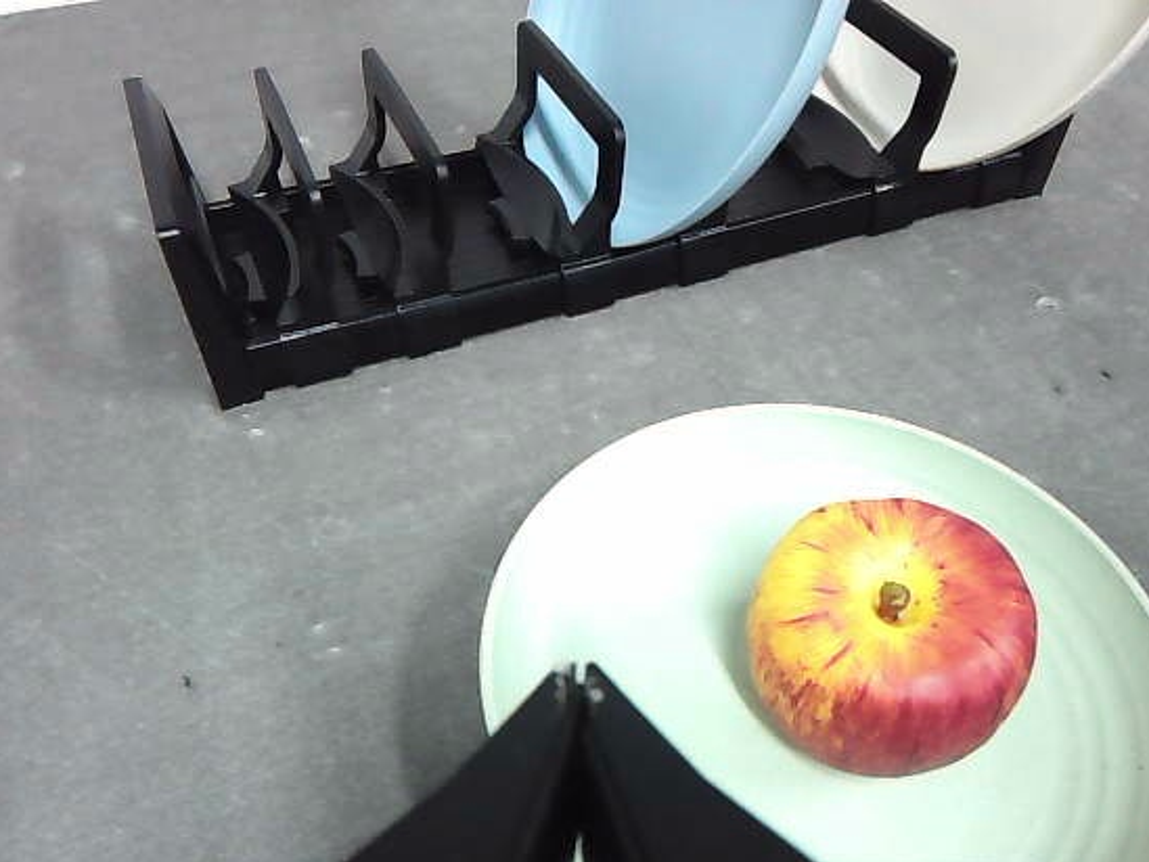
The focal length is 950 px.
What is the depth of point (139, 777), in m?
0.274
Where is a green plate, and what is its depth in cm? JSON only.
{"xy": [622, 563], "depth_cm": 31.5}
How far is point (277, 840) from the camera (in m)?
0.263
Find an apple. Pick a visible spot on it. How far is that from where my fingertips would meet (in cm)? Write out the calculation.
Where the fingertips would meet: pixel (576, 695), depth ≈ 13.3 cm
Apple: pixel (892, 632), depth ≈ 24.5 cm
Ahead = object depth - fingertip depth = 24.5 - 13.3 = 11.2 cm
Right of the fingertips ≈ 8.1 cm
Down from the fingertips ≈ 0.6 cm
Distance = sqrt(ahead^2 + right^2 + down^2) = sqrt(11.2^2 + 8.1^2 + 0.6^2) = 13.8 cm
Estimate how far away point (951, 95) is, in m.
0.440
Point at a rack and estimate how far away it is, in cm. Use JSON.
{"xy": [417, 293], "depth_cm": 38.6}
